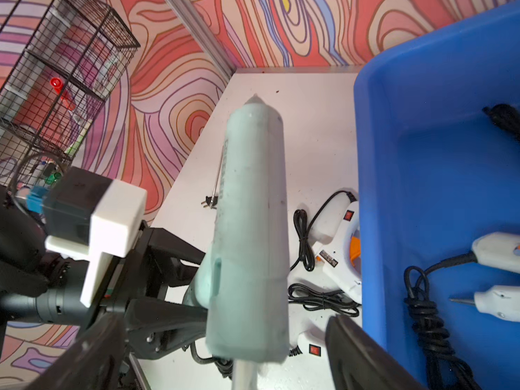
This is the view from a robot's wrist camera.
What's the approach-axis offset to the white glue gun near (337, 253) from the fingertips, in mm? 204
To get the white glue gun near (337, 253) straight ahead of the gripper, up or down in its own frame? down
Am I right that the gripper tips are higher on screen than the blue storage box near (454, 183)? no
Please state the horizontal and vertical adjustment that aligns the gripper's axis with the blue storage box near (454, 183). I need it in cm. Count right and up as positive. (29.2, -3.8)
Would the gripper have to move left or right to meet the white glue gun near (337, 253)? right
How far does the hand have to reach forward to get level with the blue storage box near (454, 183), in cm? 22.0
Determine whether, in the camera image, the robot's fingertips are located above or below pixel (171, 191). below
